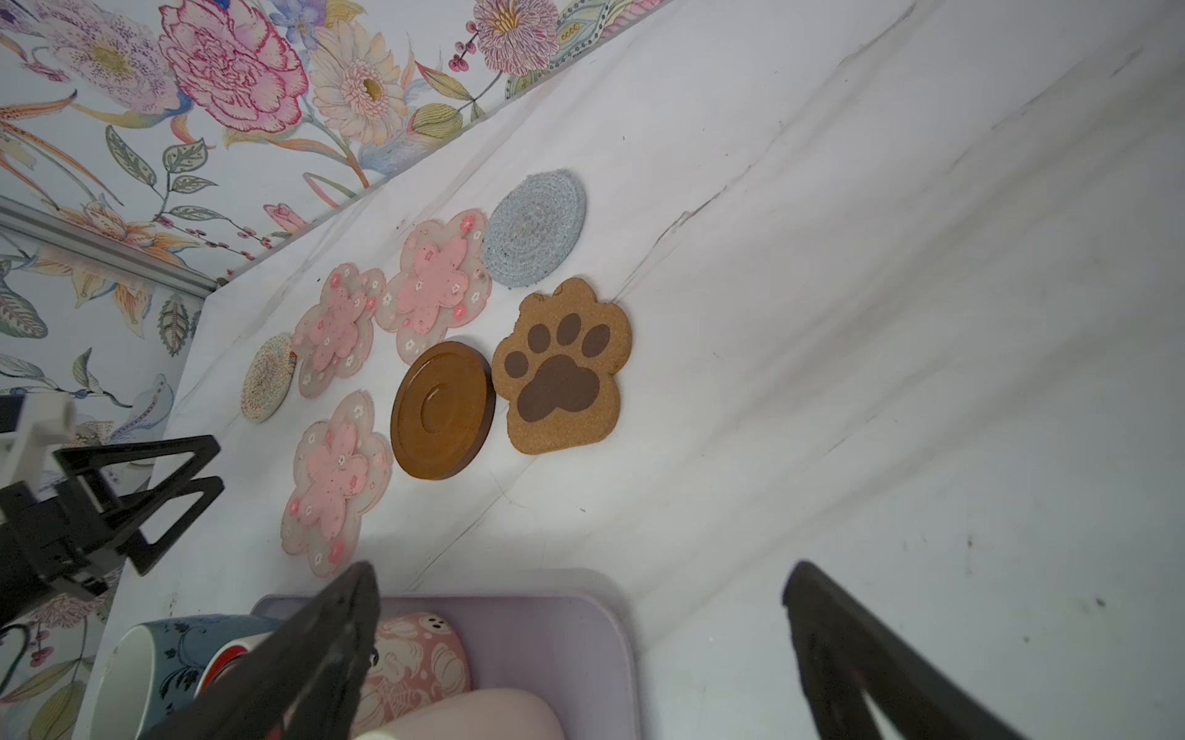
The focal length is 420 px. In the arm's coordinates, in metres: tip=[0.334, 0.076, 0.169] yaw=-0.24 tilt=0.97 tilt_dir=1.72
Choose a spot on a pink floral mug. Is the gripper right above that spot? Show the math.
Pink floral mug: at (411, 660)
Spot straight below the gripper: (715, 557)
Offset right in the image ≈ -0.166 m
Offset up in the image ≈ -0.052 m
Image right, in the arm's axes = (cos(yaw), sin(yaw)) = (cos(-0.24), sin(-0.24)) = (0.971, -0.238)
Image up, in the arm's axes = (-sin(yaw), cos(yaw)) = (0.238, 0.971)
Move = offset right × image right + offset up × image up = -0.166 × (0.971, -0.238) + (-0.052) × (0.238, 0.971) = (-0.174, -0.011) m
New position = tip + move = (0.334, 0.076) + (-0.174, -0.011) = (0.160, 0.065) m
Length of the move = √((-0.174)² + (-0.011)²) = 0.174 m
Lined up (within 0.02 m)? 0.174 ≥ 0.02, so no
